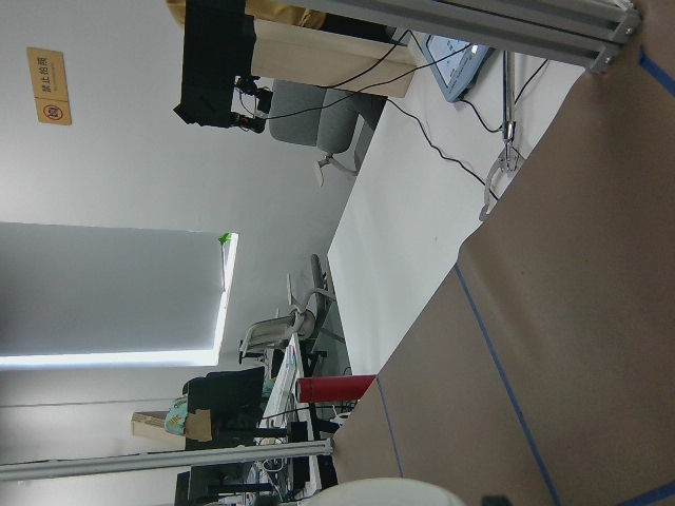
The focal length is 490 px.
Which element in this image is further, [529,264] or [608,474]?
[529,264]

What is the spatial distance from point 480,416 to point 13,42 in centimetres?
252.3

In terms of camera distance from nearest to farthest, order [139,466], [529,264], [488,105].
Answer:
[529,264] < [488,105] < [139,466]

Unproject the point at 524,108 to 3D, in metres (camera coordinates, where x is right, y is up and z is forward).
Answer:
(0.311, 0.240, 0.815)

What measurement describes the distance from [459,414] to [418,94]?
0.757 meters

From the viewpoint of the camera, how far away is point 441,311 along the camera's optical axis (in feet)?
2.786

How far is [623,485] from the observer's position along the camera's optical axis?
497mm

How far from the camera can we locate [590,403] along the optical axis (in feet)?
1.780

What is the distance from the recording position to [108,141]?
8.707 feet

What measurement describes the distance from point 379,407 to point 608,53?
81.7cm

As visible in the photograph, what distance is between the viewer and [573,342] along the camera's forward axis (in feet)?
1.865

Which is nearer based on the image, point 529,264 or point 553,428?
point 553,428

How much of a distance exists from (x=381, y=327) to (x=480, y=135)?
0.605m

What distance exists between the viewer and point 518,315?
25.92 inches

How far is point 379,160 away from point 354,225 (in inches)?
9.82

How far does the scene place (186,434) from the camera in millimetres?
2083

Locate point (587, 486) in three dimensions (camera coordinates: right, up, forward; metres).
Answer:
(0.277, -0.262, 0.540)

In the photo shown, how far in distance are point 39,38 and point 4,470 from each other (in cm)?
191.5

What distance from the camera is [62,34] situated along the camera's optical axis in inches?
86.61

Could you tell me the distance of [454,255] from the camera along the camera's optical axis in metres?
1.005

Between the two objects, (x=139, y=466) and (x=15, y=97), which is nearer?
(x=139, y=466)

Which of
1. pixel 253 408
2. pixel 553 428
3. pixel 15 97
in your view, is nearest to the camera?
pixel 553 428

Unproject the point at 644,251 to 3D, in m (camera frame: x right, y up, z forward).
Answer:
(0.305, 0.000, 0.485)
